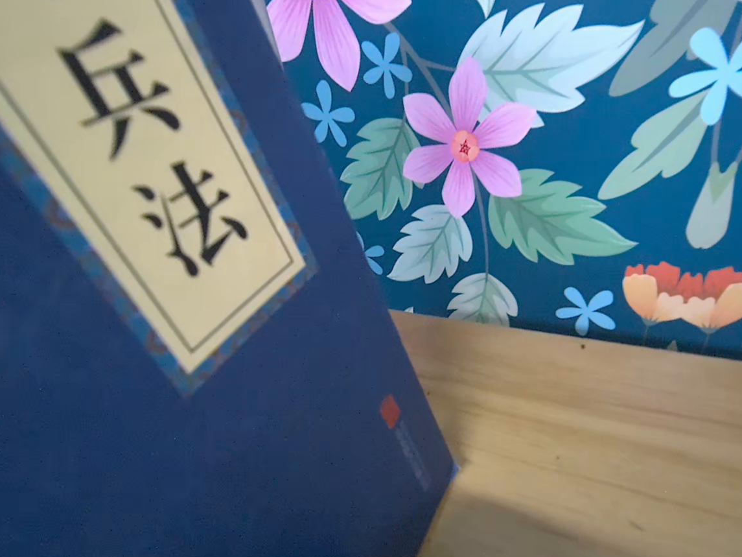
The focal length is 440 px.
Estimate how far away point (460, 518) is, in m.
0.124
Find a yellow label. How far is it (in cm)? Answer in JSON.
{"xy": [63, 35], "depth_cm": 5.5}
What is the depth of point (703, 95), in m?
0.185
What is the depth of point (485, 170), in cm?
24.4
